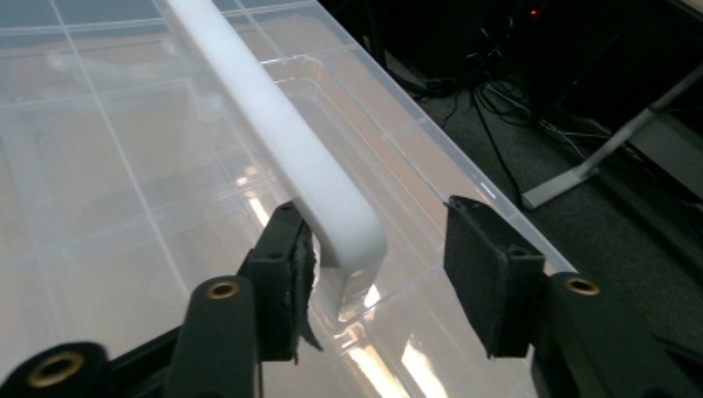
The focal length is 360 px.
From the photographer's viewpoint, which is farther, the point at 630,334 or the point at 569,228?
the point at 569,228

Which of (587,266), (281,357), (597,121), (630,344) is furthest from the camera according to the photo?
(597,121)

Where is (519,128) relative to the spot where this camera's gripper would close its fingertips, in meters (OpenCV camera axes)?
(0.761, -0.328, 1.525)

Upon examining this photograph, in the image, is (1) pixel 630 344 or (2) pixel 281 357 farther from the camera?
(2) pixel 281 357

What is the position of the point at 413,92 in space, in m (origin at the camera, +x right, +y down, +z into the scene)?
(0.276, -0.470, 1.584)

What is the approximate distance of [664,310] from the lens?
3.969 ft

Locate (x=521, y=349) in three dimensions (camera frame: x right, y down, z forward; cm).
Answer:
(3.6, 3.2, 7.6)

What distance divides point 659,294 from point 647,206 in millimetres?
444

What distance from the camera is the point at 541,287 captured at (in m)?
0.073

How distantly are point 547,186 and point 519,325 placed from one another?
1.524 m

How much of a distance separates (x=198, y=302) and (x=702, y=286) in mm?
1838

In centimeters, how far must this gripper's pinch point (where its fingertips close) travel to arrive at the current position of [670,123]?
154.9

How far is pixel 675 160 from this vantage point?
1.227m

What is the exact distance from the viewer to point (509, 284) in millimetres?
72

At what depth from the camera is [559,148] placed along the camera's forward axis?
1613 mm

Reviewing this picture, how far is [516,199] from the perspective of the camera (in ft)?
4.471

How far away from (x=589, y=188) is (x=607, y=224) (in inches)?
7.00

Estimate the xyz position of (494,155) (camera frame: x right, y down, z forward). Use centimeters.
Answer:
(59.6, -18.2, 148.8)

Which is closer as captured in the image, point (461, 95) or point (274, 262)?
point (274, 262)

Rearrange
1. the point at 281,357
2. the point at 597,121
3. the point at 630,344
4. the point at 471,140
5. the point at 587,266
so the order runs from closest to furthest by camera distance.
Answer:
the point at 630,344 → the point at 281,357 → the point at 587,266 → the point at 471,140 → the point at 597,121

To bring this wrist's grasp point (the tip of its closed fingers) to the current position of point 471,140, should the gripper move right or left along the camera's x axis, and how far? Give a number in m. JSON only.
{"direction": "right", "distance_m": 0.498}

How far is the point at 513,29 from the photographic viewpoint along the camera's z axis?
162.1 cm

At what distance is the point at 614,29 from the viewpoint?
1.401 meters

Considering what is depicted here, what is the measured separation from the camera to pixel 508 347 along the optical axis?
76mm

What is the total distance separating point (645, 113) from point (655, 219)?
51.9cm

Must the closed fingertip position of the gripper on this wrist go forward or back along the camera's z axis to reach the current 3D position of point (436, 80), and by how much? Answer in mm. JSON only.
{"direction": "forward", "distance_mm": 1507}

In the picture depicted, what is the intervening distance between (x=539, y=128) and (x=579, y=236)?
0.579 m
